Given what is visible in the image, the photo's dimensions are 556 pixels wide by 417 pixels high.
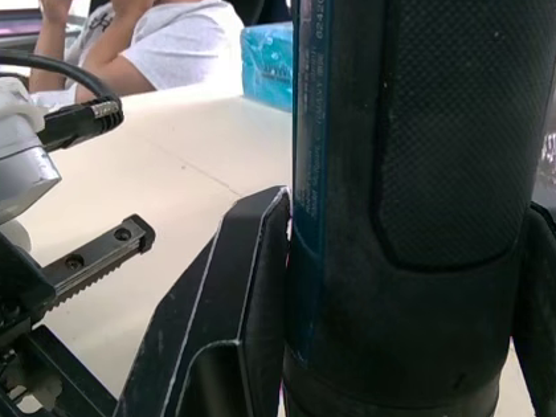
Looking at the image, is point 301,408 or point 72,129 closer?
point 301,408

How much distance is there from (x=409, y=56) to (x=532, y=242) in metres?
0.035

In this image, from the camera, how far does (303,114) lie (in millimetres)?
71

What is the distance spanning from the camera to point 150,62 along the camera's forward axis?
93.9 centimetres

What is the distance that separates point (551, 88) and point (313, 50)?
0.031m

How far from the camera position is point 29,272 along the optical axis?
0.484 feet

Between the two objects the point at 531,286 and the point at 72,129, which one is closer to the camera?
the point at 531,286

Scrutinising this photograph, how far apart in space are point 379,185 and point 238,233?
0.072ft

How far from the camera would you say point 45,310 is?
15.0 centimetres

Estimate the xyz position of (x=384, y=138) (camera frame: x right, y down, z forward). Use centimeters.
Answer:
(1.3, -0.9, 6.3)

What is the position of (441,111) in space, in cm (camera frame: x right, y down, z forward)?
(2.0, -1.2, 6.0)

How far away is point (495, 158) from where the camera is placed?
0.208 feet

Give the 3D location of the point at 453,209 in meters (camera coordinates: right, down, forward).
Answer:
(0.023, 0.000, 0.065)

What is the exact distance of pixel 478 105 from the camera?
2.36 inches

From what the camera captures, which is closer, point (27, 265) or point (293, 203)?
point (293, 203)

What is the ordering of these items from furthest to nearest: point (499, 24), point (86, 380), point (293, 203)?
point (86, 380), point (293, 203), point (499, 24)

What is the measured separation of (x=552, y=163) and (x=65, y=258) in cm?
32.9

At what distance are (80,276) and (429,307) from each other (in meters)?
0.128

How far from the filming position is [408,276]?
0.069 m

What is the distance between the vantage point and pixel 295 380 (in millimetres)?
87

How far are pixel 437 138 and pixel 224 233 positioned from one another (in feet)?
0.108

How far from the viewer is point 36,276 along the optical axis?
0.148m

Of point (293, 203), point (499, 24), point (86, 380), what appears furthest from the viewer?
point (86, 380)
